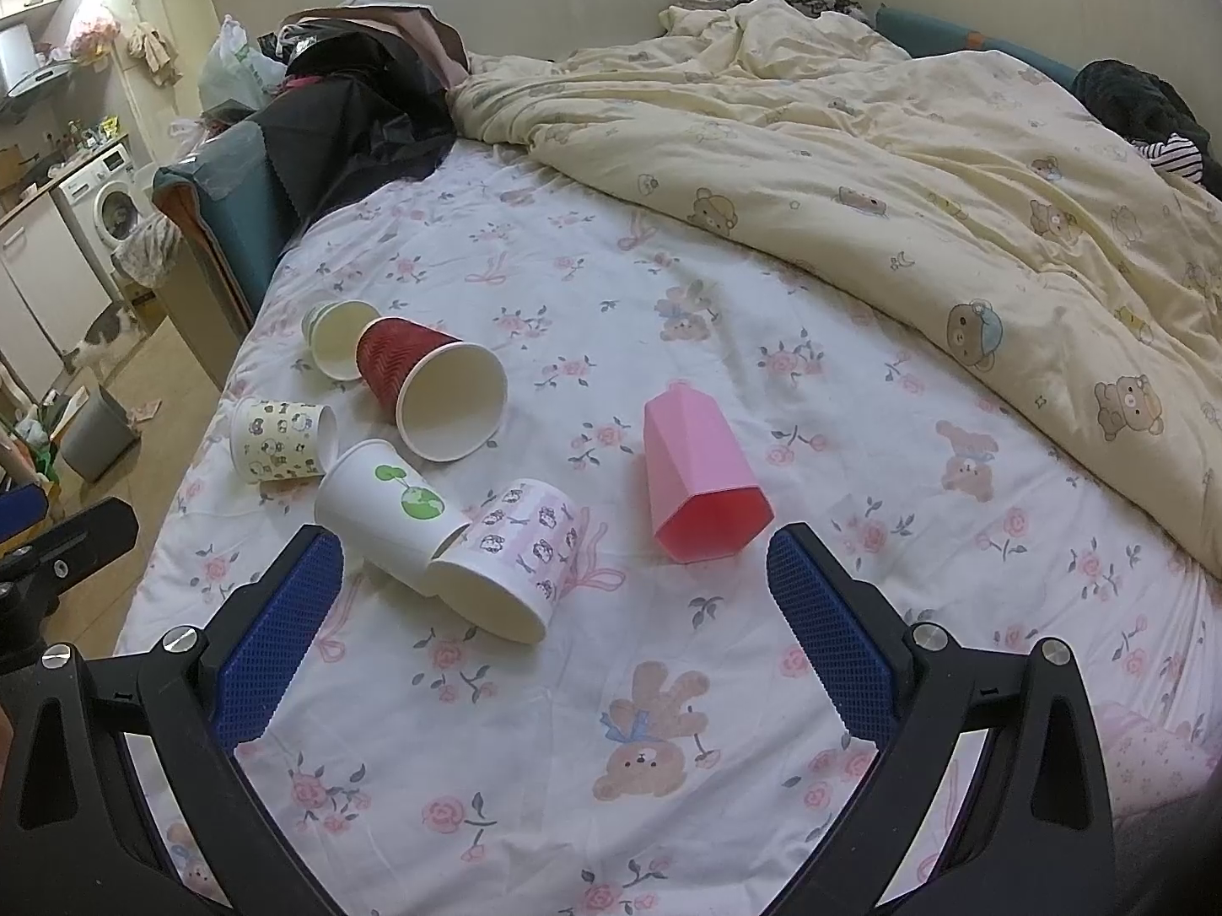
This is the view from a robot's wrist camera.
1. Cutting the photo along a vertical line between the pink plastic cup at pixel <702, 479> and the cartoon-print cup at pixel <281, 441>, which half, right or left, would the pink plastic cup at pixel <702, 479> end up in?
right
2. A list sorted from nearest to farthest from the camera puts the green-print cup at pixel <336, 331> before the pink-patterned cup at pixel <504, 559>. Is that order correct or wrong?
wrong
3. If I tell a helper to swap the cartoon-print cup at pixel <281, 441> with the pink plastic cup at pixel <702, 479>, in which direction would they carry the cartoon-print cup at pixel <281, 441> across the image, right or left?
right
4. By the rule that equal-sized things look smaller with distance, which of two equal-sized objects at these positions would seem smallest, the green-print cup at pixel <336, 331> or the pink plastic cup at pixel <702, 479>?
the green-print cup
